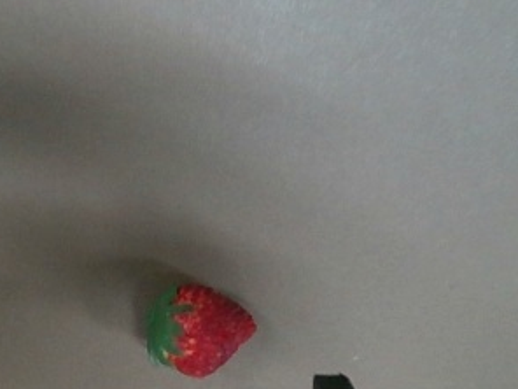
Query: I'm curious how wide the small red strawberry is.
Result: About 3.1 centimeters
